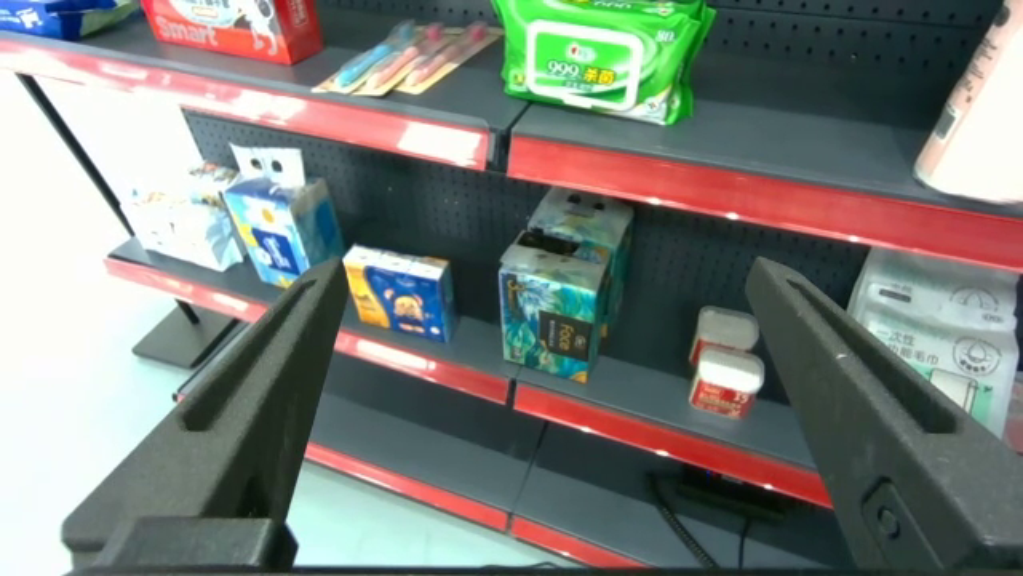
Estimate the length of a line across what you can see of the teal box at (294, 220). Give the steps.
Actual span ~ 14.9 cm
Opposite edges: (245, 241), (331, 205)
Apparent span = sqrt((331 - 245)**2 + (241 - 205)**2) = 93 px
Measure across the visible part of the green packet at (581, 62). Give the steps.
Actual span ~ 18.2 cm
Opposite edges: (505, 62), (692, 62)
Apparent span = 692 - 505 = 187 px
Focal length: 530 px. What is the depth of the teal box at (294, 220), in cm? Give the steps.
Distance from the camera = focal length * actual span / apparent span = 530 * 14.9 / 93 = 84.9 cm
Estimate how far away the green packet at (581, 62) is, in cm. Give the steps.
Distance from the camera = focal length * actual span / apparent span = 530 * 18.2 / 187 = 51.6 cm
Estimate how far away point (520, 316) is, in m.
0.719
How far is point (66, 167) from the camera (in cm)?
195.4
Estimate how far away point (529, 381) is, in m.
0.773
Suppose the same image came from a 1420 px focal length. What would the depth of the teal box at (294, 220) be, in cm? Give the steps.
Distance from the camera = focal length * actual span / apparent span = 1420 * 14.9 / 93 = 227.5 cm
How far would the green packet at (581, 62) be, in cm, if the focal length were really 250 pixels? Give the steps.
Distance from the camera = focal length * actual span / apparent span = 250 * 18.2 / 187 = 24.3 cm
